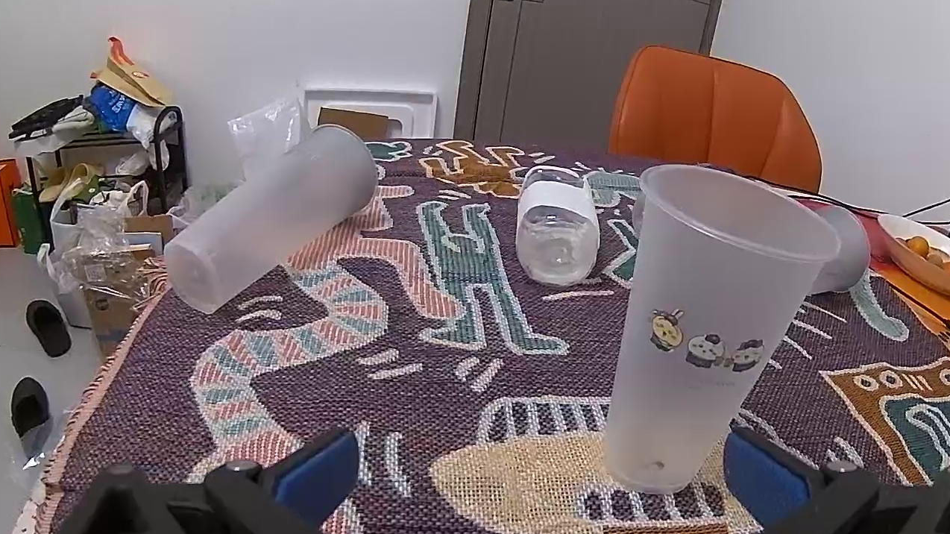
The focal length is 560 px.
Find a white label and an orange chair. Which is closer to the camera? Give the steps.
White label: pixel (557, 198), depth ≈ 42.7 cm
Orange chair: pixel (713, 115), depth ≈ 103.9 cm
Compare the depths: 42.7 < 103.9
Answer: white label
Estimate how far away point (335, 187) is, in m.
0.415
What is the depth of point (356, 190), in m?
0.434
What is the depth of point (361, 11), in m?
1.579
